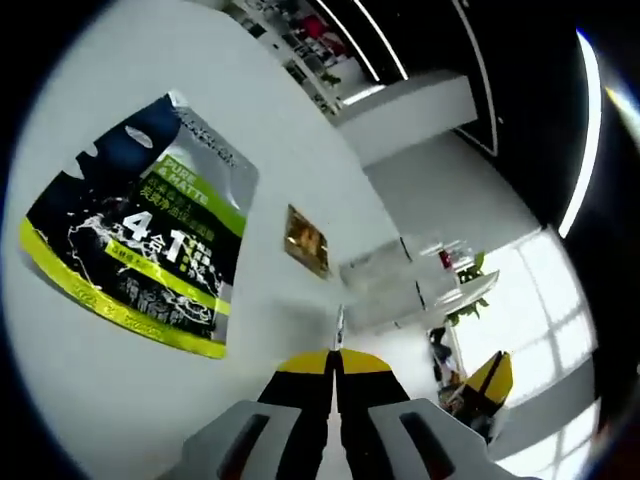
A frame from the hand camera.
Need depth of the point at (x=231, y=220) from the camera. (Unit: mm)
128 mm

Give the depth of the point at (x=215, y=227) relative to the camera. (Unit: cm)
11 cm

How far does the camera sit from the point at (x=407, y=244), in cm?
22 cm

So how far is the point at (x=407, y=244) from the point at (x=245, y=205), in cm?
17 cm

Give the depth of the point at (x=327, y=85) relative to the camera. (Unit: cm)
354 cm

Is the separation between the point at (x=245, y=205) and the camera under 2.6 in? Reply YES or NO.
NO

